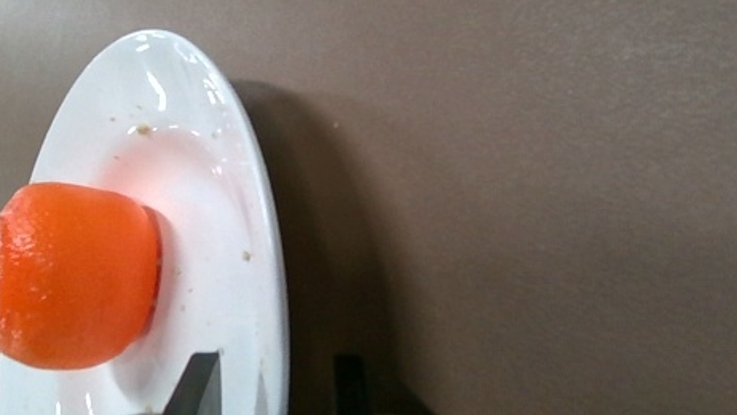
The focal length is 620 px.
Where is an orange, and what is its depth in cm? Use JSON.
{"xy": [70, 259], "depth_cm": 22.3}
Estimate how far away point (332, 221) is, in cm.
18.2
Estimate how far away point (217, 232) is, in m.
0.22
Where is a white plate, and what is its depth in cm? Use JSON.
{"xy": [152, 128], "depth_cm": 24.4}
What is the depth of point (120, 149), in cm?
26.4
